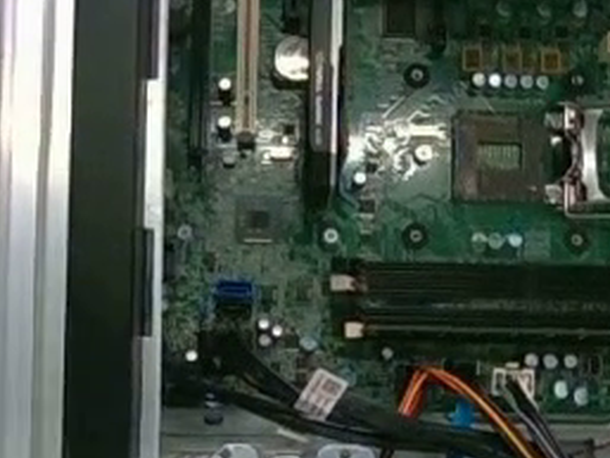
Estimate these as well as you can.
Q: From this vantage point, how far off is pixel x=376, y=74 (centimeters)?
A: About 45.0 cm.
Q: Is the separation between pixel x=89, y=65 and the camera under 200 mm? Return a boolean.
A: False
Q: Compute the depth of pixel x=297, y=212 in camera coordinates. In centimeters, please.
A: About 43.5 cm.
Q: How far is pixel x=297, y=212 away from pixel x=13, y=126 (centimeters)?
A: About 14.2 cm.
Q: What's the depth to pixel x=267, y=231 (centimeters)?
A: About 43.1 cm.
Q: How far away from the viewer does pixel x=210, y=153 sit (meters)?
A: About 0.437 m.
